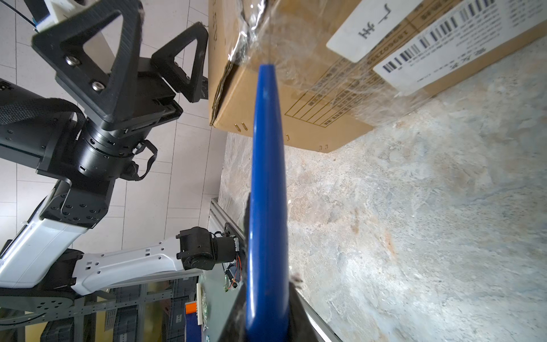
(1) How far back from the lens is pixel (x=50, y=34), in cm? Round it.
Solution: about 13 cm
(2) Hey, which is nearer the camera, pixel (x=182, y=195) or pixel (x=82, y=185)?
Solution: pixel (x=82, y=185)
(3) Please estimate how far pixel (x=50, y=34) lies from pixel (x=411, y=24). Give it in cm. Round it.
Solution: about 23 cm
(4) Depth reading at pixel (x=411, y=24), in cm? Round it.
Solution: about 11 cm
